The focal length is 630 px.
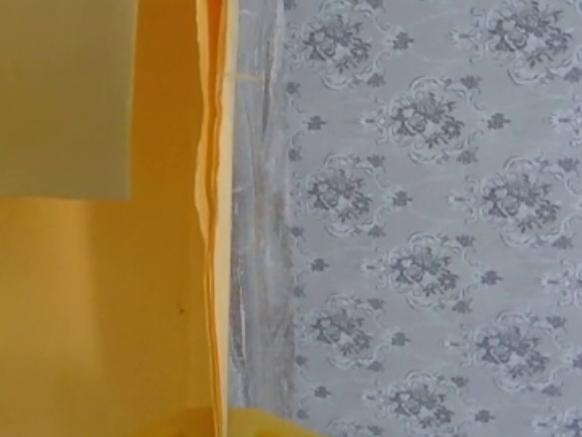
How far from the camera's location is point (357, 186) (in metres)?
0.497

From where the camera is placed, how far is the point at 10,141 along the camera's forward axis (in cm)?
6.6

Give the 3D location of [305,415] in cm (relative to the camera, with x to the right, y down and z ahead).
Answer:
(1.2, 17.3, 56.4)

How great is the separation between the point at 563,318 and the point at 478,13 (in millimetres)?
227

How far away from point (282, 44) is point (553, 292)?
0.870 ft

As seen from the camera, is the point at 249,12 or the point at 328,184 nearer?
the point at 249,12

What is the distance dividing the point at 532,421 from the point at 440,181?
201 millimetres

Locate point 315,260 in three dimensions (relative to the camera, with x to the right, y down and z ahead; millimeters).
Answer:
(18, 34, 523)

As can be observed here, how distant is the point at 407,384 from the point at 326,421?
0.082 metres

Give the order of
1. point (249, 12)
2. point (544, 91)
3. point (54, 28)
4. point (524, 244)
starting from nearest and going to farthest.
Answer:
point (54, 28)
point (249, 12)
point (544, 91)
point (524, 244)

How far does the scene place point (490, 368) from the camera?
0.509 m

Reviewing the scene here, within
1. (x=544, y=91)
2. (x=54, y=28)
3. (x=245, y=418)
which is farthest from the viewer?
(x=544, y=91)

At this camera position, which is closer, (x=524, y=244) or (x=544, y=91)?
(x=544, y=91)

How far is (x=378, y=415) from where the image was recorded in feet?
1.790

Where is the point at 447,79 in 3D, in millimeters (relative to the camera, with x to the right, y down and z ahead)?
(109, -98, 459)

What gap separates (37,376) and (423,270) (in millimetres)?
395

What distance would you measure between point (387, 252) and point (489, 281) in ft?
0.250

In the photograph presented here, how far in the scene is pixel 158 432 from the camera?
82mm

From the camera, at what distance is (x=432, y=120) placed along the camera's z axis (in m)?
0.468

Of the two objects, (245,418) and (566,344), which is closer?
(245,418)

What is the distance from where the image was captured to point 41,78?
0.215 ft

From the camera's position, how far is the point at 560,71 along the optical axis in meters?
0.439

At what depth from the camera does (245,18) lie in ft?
1.246
